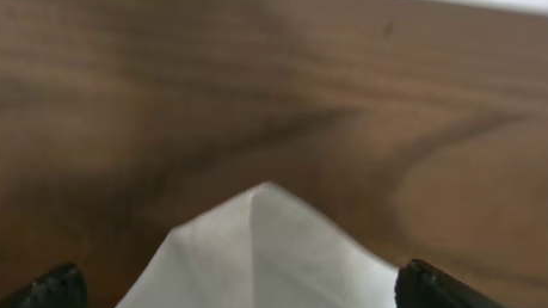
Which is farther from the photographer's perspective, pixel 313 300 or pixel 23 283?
pixel 313 300

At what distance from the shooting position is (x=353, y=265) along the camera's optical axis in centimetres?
13.8

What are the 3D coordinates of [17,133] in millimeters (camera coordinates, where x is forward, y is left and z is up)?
(116, 82, 7)

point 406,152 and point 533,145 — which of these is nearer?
point 406,152

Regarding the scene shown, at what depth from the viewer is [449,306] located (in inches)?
3.05

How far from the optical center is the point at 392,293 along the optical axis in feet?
0.457

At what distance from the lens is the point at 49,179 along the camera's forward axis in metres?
0.115

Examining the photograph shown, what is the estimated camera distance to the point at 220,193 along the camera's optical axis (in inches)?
5.17

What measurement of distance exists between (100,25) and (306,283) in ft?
0.387

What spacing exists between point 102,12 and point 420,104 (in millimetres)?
138

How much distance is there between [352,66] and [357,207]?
6.3 centimetres

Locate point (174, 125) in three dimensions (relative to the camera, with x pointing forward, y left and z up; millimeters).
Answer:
(134, 35, 10)

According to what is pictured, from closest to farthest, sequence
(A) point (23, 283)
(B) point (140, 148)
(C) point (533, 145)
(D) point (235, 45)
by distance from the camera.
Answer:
(A) point (23, 283) → (B) point (140, 148) → (D) point (235, 45) → (C) point (533, 145)

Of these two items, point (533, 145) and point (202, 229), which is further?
point (533, 145)

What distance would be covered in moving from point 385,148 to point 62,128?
0.120 m

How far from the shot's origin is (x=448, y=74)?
0.188 metres

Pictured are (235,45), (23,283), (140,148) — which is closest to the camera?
(23,283)

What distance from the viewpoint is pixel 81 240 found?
0.112 metres

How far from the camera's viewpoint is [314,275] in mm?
132

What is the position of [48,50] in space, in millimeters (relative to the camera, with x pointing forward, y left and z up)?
(129, 79, 36)

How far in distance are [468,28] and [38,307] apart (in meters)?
0.219

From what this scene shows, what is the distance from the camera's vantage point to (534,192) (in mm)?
178

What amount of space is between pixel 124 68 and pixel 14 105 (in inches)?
1.49
